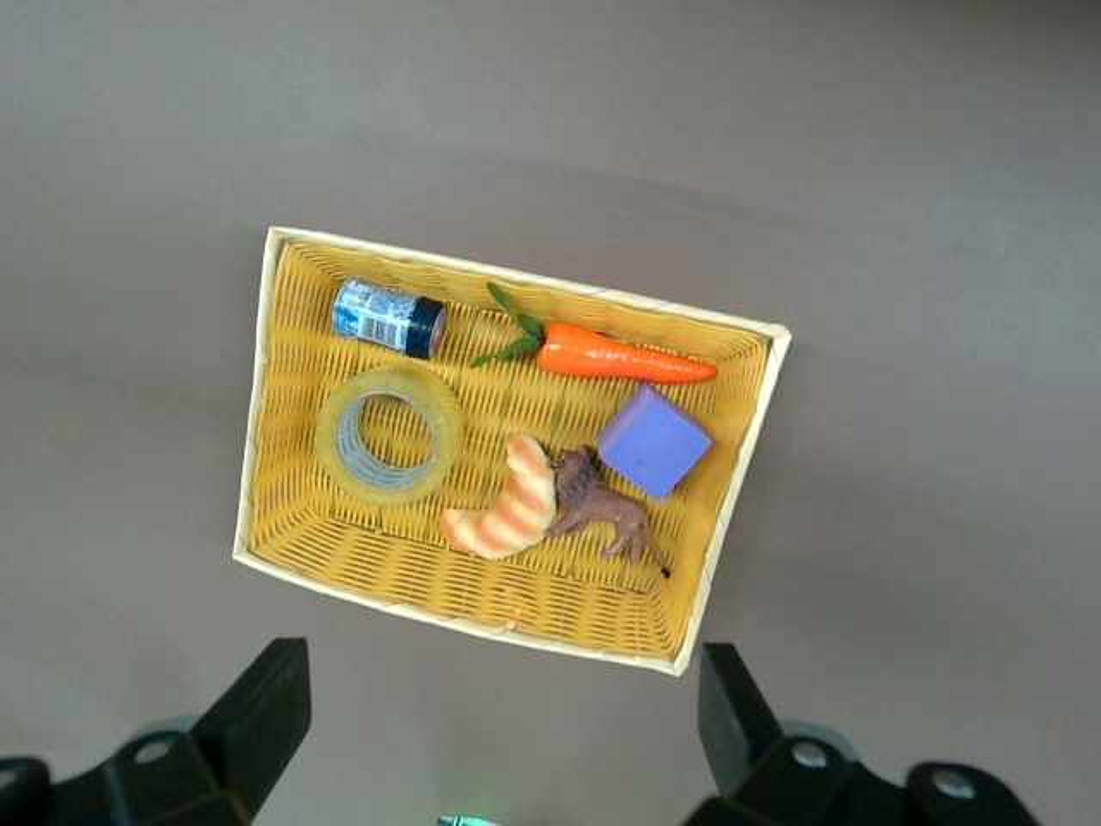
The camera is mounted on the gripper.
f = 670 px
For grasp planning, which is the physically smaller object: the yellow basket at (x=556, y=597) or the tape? the tape
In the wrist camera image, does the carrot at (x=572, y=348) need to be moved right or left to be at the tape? left
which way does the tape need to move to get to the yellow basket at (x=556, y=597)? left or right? right
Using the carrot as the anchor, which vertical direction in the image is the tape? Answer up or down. down
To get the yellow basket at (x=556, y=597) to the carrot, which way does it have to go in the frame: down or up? up
